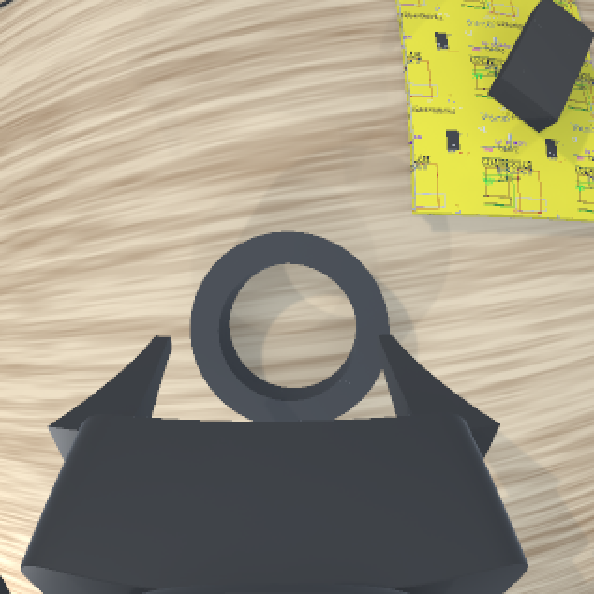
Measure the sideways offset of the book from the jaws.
110 mm right
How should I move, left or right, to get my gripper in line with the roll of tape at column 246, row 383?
left
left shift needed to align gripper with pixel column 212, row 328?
yes
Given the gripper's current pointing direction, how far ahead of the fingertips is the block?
approx. 60 mm
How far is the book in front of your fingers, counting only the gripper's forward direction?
approx. 91 mm
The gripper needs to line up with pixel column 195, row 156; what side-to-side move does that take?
49 mm left
